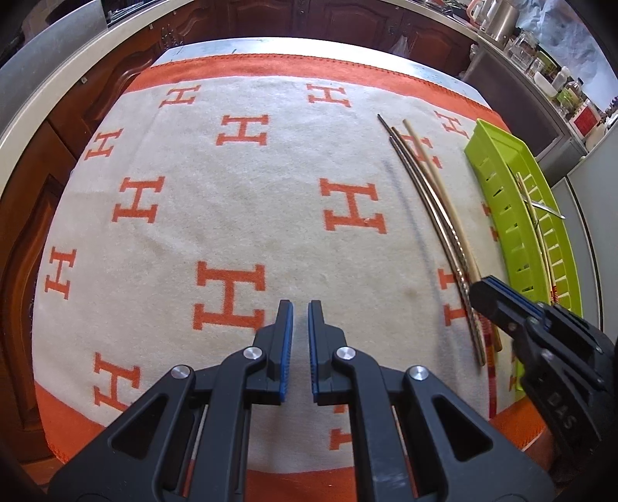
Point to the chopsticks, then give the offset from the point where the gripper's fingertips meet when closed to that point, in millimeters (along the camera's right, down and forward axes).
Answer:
[433, 201], offset (114, -71, 53)

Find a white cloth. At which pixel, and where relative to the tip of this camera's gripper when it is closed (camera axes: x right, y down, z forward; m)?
[240, 201], offset (-0.045, -0.065, 0.037)

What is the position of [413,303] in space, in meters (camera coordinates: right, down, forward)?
(0.078, 0.043, 0.150)

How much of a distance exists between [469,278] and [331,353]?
0.149m

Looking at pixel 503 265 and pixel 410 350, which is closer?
pixel 410 350

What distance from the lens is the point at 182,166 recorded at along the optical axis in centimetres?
17.5

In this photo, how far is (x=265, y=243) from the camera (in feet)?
0.515

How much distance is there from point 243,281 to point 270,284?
0.017 metres

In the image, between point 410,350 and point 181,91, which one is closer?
point 410,350

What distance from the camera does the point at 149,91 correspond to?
22.0 centimetres

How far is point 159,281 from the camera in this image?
0.455 ft

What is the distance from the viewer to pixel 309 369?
0.422ft

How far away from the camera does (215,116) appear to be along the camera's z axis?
201 mm

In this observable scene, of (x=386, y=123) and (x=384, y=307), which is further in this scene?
(x=386, y=123)

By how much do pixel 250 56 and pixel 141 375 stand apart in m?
0.388

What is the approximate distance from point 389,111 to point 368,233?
0.551ft

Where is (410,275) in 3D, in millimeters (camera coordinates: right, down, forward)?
(77, 24, 158)

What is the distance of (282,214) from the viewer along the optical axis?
0.166 m

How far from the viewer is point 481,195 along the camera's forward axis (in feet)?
0.657

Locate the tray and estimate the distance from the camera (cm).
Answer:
[498, 185], 17.6 cm
